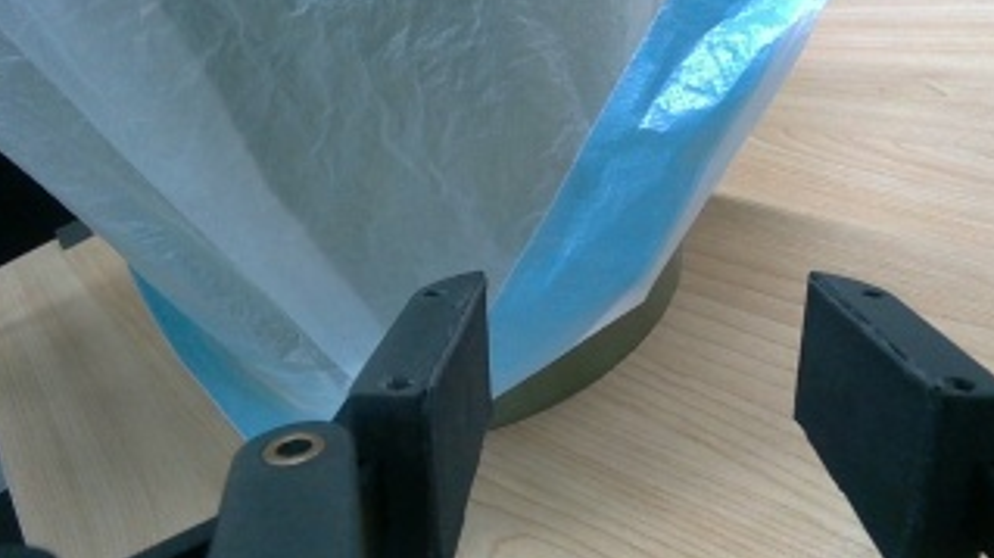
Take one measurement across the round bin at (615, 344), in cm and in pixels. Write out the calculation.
True size ≈ 8.2 cm
Opposite edges: (502, 425), (678, 282)
Size in the image = √((678 − 502)² + (425 − 282)²) = 227 px
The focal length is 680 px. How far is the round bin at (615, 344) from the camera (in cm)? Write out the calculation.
Distance = focal length × true size / size in the image = 680 × 8.2 / 227 = 24.6 cm
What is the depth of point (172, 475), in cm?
24.2
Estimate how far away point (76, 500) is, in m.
0.24
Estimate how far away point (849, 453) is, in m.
0.09
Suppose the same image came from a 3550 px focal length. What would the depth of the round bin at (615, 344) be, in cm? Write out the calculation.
Distance = focal length × true size / size in the image = 3550 × 8.2 / 227 = 128.2 cm
